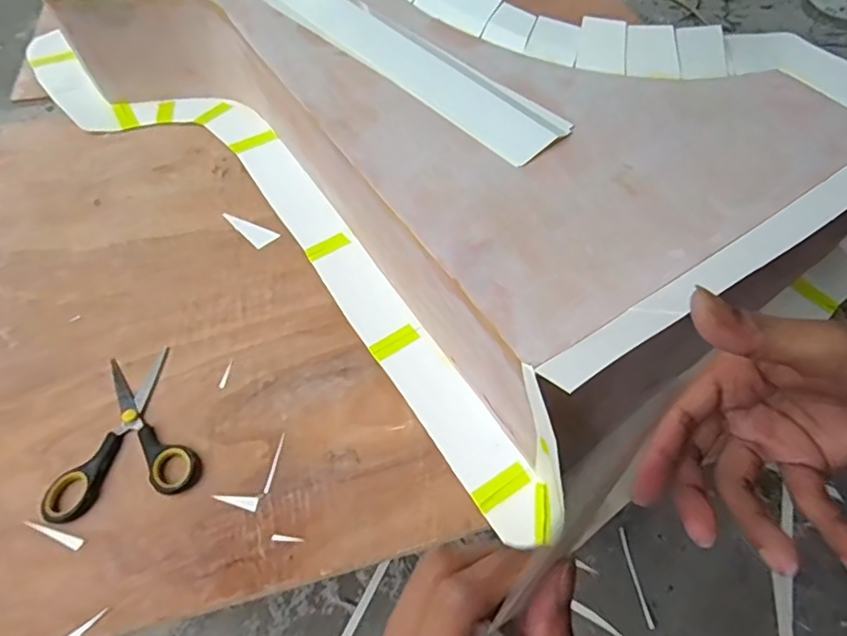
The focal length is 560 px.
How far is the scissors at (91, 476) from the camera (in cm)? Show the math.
Edge pixels: (39, 507), (203, 465)
Physical size across the view ≈ 12.8 cm
Size in pixels = √((203 - 39)² + (507 - 465)²) = 169 px
Depth = focal length · physical size / size in pixels = 560 · 12.8 / 169 = 42.4 cm
